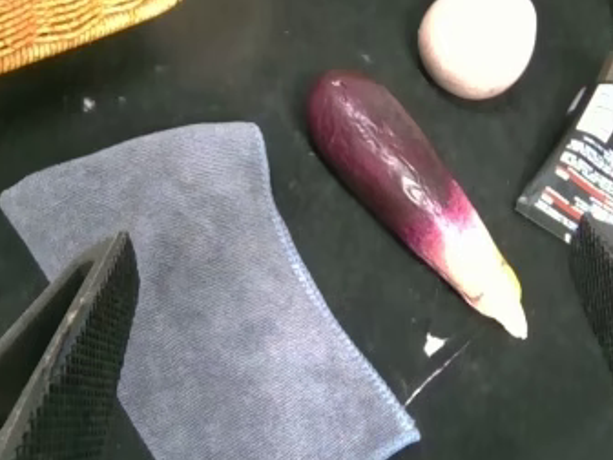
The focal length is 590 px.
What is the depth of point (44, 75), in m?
0.268
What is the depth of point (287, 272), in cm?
27.3
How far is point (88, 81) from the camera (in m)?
0.275
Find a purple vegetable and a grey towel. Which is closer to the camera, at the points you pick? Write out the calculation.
Purple vegetable: pixel (373, 145), depth ≈ 28.6 cm
Grey towel: pixel (267, 413), depth ≈ 23.4 cm
Compare the depths: 23.4 < 28.6
Closer to the camera: grey towel
